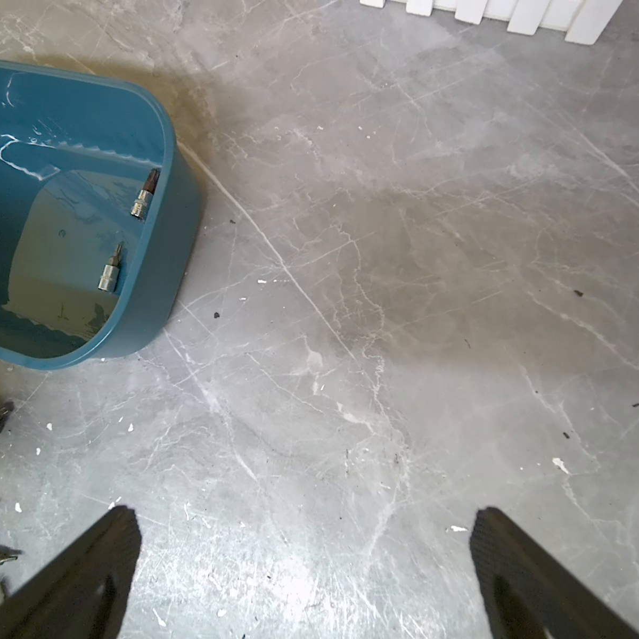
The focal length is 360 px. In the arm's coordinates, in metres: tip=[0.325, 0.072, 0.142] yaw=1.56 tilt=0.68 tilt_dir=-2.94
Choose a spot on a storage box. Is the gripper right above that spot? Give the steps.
Storage box: pixel (157, 310)
Where the gripper would land: (333, 450)
Offset right in the image ≈ -0.111 m
Offset up in the image ≈ 0.081 m
Image right, in the arm's axes = (cos(yaw), sin(yaw)) = (cos(1.56), sin(1.56)) = (0.011, 1.000)
Image up, in the arm's axes = (-sin(yaw), cos(yaw)) = (-1.000, 0.011)
Move = offset right · image right + offset up · image up = -0.111 · (0.011, 1.000) + 0.081 · (-1.000, 0.011) = (-0.082, -0.110) m
Target = tip + move = (0.325, 0.072) + (-0.082, -0.110) = (0.243, -0.038) m
Distance to move = √((-0.082)² + (-0.110)²) = 0.137 m
Lined up (within 0.02 m)? 0.137 ≥ 0.02, so no
